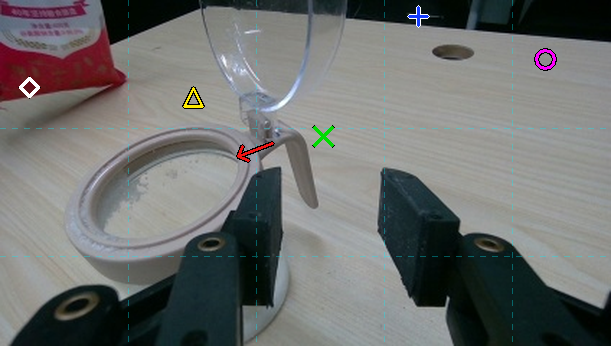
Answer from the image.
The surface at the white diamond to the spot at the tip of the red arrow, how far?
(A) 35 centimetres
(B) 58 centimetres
A
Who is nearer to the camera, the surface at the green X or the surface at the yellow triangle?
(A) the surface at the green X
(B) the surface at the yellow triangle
A
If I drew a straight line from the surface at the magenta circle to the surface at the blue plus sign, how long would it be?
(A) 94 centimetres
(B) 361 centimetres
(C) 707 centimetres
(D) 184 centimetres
D
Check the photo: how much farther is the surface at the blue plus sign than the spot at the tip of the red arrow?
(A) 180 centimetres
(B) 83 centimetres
A
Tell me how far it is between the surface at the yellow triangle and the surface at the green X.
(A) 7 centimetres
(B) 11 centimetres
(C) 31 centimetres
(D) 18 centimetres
D
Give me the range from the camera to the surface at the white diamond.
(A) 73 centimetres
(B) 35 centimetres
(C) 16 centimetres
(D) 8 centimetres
B
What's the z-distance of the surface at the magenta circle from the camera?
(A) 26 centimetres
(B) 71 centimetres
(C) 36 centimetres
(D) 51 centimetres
C
